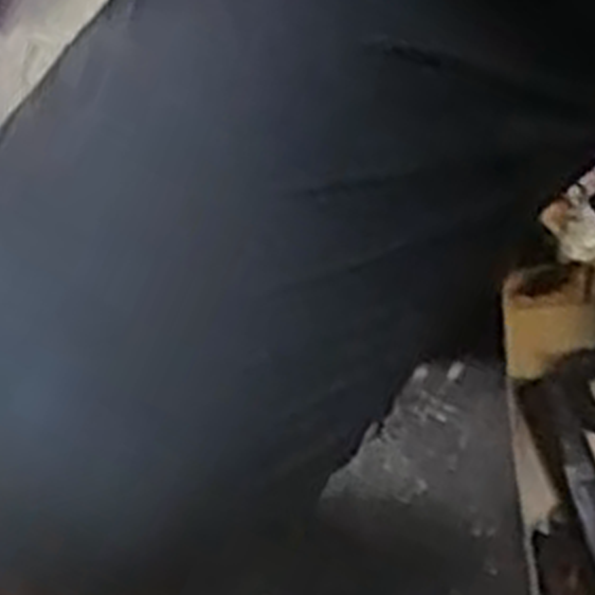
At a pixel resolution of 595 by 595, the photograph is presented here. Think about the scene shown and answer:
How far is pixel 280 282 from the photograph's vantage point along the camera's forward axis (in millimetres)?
391

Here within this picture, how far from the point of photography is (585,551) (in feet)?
2.404

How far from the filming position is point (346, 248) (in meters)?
0.398

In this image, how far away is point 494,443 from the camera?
765 millimetres

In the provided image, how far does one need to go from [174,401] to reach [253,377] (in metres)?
0.024

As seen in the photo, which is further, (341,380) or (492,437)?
(492,437)

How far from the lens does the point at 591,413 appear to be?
76.8cm

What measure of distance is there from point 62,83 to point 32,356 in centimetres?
9.6

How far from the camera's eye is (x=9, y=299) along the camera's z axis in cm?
36.7

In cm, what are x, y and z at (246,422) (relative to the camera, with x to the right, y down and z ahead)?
(-1.5, 3.6, 38.9)

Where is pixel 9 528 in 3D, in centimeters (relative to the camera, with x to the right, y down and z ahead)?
(-7.7, 6.2, 36.2)

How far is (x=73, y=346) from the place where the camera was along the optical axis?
365 millimetres

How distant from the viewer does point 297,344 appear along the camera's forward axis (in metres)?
0.392

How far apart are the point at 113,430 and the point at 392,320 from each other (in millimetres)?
102

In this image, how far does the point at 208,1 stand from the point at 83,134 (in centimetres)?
6.2

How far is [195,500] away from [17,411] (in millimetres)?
59

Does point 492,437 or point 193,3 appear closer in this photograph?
point 193,3

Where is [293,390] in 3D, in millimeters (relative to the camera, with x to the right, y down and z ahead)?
(-1, 28, 397)

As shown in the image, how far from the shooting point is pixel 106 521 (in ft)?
1.223

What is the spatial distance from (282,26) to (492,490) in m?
0.406
